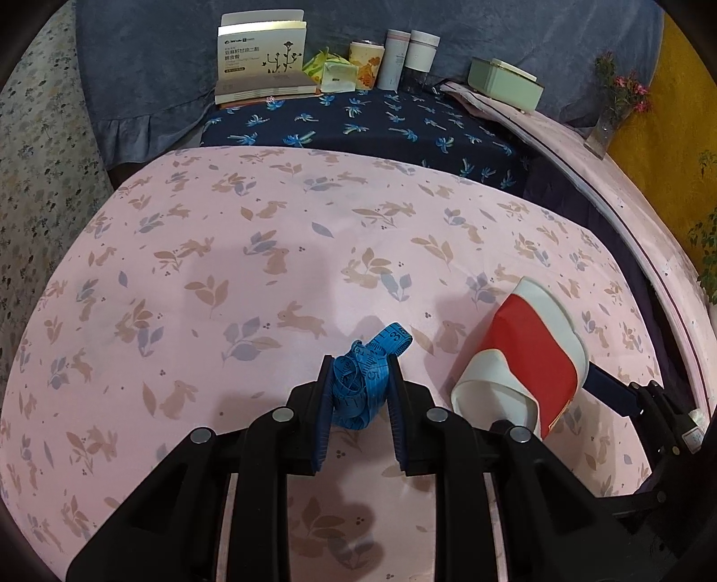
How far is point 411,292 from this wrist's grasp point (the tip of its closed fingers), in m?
0.065

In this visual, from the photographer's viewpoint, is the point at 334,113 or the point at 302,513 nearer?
the point at 302,513

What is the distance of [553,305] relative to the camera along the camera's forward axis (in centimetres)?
13.6

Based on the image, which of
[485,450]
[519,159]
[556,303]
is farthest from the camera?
[519,159]

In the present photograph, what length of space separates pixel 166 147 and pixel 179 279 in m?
0.605

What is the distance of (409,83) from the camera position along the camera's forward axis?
2.023 feet

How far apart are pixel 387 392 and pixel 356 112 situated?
505 millimetres

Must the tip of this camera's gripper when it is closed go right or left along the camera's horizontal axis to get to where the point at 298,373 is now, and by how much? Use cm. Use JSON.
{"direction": "left", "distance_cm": 3.1}

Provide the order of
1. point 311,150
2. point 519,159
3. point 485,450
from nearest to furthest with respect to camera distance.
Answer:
point 485,450
point 311,150
point 519,159

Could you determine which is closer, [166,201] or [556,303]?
[556,303]

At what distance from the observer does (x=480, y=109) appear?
54.4cm

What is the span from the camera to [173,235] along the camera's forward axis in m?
0.182

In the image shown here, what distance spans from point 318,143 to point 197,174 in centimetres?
18.5

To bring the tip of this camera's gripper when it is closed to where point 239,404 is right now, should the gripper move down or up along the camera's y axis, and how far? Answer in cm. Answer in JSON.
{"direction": "down", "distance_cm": 2.2}

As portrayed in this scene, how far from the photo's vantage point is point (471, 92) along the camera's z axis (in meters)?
0.577

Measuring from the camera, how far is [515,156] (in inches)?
20.00

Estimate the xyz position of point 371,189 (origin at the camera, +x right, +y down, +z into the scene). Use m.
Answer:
(0.010, -0.090, 0.234)

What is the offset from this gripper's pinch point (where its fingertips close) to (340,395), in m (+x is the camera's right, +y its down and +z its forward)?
(-0.008, 0.008, -0.023)

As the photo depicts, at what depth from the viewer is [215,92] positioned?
1.243ft

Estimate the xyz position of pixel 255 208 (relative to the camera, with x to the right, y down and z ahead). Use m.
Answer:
(-0.085, -0.067, 0.206)

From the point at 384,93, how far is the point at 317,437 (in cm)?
73.7

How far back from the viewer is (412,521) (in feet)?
0.318

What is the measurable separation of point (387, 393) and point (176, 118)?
74.0cm

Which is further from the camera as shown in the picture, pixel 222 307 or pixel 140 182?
pixel 140 182

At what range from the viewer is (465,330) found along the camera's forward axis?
16.5 cm

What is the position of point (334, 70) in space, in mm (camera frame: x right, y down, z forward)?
(-57, -505, 482)

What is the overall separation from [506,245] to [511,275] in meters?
0.037
